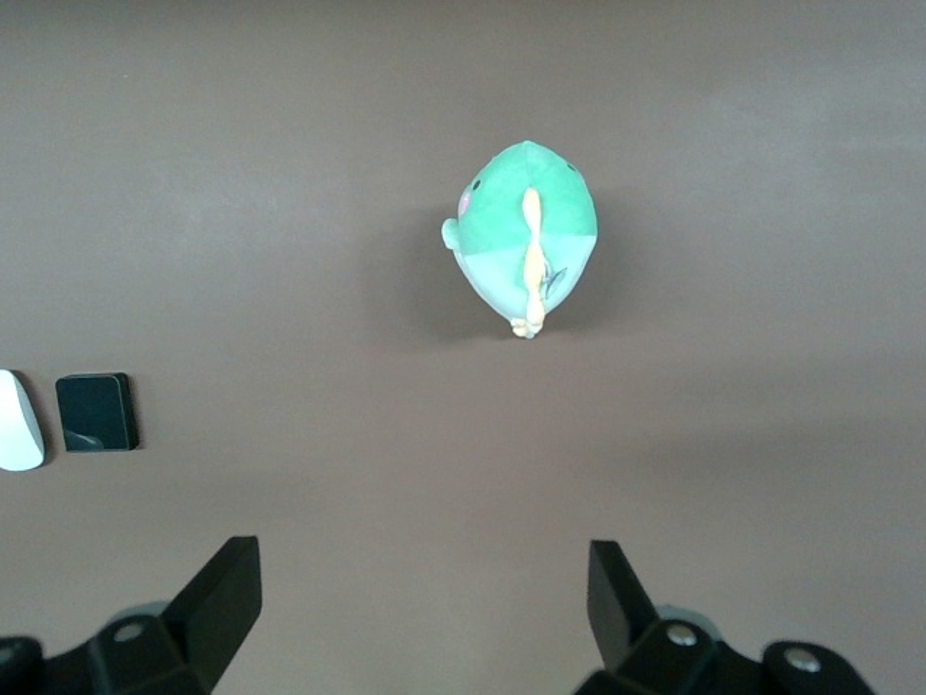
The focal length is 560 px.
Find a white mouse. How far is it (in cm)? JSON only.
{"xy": [20, 435], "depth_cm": 60.0}
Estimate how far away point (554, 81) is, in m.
0.537
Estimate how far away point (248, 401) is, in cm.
59.9
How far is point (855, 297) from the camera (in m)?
0.554
